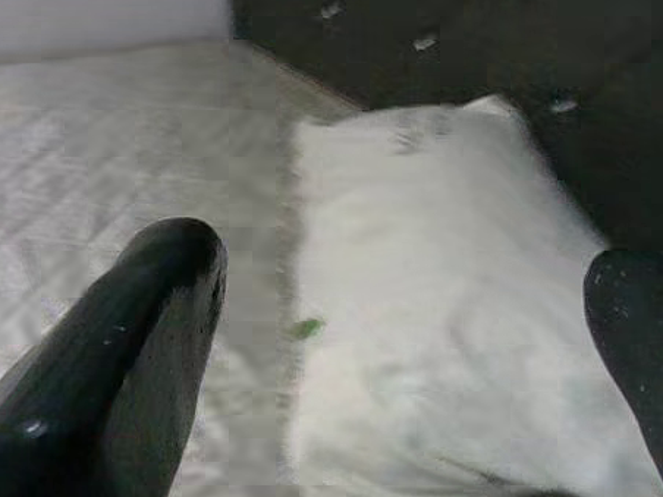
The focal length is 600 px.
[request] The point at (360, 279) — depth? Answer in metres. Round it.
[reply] Approximately 0.53 m
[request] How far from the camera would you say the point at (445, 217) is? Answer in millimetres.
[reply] Approximately 554 mm
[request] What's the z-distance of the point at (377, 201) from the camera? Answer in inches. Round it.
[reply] Approximately 24 in
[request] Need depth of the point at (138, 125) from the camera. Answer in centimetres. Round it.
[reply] Approximately 103 cm
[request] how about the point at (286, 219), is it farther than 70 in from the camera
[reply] No
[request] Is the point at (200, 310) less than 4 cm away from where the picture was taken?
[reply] No
